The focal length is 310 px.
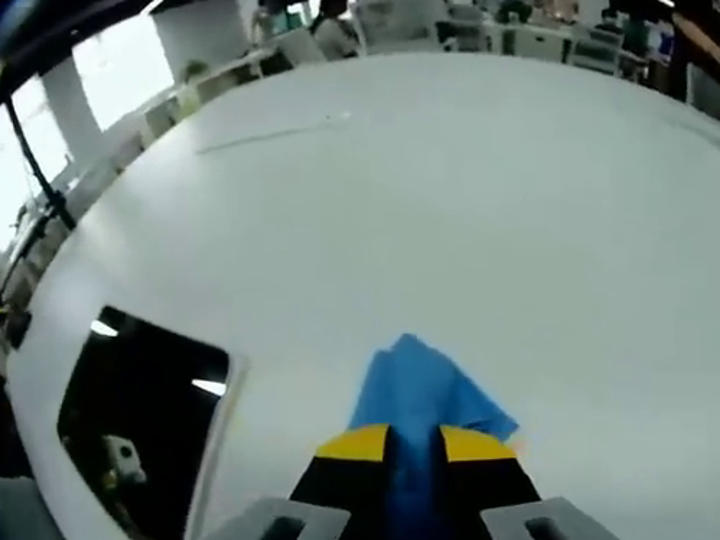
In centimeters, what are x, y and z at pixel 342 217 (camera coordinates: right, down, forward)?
(-1.4, -4.2, 24.2)

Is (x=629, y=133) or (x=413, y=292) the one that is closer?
(x=413, y=292)

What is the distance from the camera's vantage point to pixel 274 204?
0.913 feet

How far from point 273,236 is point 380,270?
103 mm

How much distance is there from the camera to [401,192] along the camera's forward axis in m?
0.247

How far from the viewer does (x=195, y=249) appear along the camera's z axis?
10.44 inches

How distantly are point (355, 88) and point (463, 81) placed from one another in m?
0.203

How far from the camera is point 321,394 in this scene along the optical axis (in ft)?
0.488

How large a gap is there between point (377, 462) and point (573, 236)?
0.663 ft

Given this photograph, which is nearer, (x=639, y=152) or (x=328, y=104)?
(x=639, y=152)

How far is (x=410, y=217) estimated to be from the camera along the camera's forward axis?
225mm

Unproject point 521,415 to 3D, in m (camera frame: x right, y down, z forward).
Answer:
(0.076, 0.069, 0.118)

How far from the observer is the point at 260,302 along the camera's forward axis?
20.0 cm

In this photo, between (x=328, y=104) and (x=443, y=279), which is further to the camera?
(x=328, y=104)

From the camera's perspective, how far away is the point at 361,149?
1.043 ft

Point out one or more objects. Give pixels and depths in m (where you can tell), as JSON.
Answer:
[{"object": "mirror", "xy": [137, 415]}, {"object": "desk", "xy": [527, 198], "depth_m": 0.216}, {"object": "cleaning cloth", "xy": [429, 393], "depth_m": 0.109}]

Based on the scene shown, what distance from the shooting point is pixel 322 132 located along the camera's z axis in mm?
379

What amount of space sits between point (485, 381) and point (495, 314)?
0.041m
